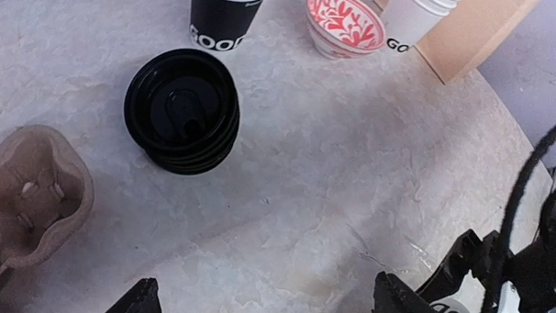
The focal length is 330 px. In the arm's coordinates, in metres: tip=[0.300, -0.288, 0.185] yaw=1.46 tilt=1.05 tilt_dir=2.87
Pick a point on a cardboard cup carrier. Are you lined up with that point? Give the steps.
Cardboard cup carrier: at (24, 199)
Spot straight below the gripper: (208, 309)
Error right in the image ≈ -0.173 m
Error up in the image ≈ 0.069 m
Image right, in the arm's axes = (cos(yaw), sin(yaw)) = (cos(1.46), sin(1.46)) = (0.111, 0.994)
Image up, in the arm's axes = (-sin(yaw), cos(yaw)) = (-0.994, 0.111)
Move = error right × image right + error up × image up = -0.173 × (0.111, 0.994) + 0.069 × (-0.994, 0.111) = (-0.088, -0.164) m
New position = tip + move = (0.300, -0.288) + (-0.088, -0.164) = (0.212, -0.452) m
Length of the move = √((-0.088)² + (-0.164)²) = 0.186 m
Lined up (within 0.02 m)? 0.186 ≥ 0.02, so no
